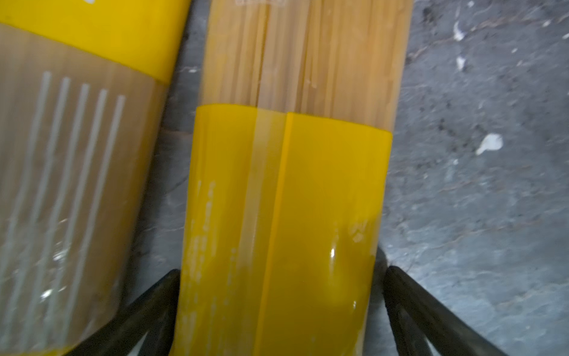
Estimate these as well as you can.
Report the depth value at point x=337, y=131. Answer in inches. Approximately 2.8 in.
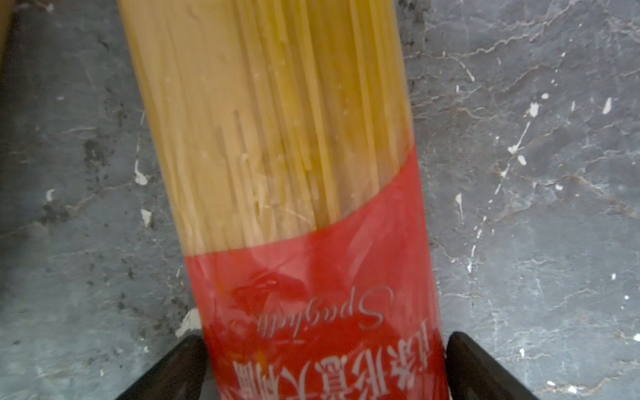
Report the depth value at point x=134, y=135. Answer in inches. Approximately 3.6 in.
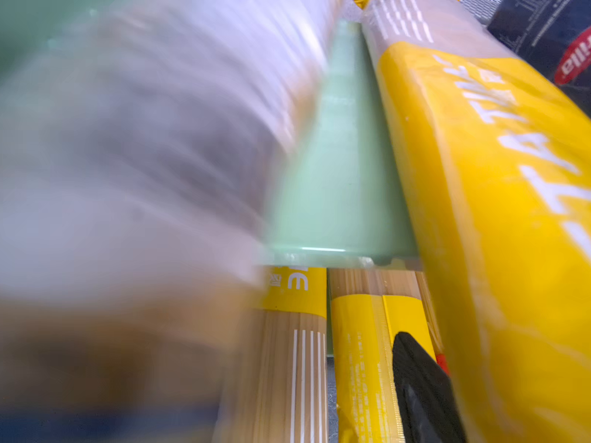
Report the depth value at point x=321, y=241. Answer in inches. Approximately 3.4 in.
